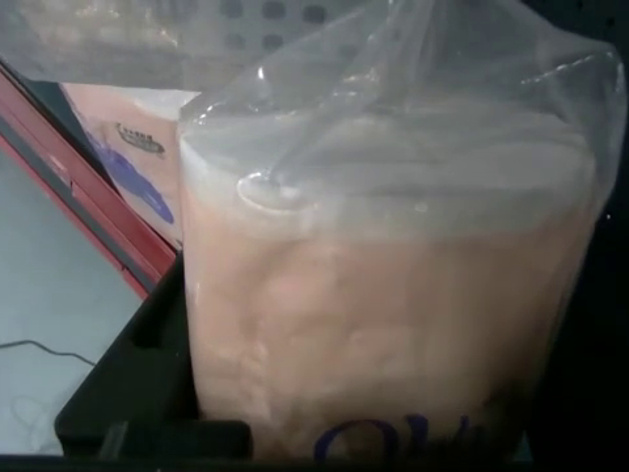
(1) Which is nearer to us in this shot, pixel column 621, row 22 or pixel column 36, row 433?
Solution: Pixel column 621, row 22
(2) Distance of pixel column 15, row 198 relative to pixel column 36, row 433?
Solution: 0.73m
(3) Please report the distance between the lens and pixel column 60, row 261.
Solution: 1.36m
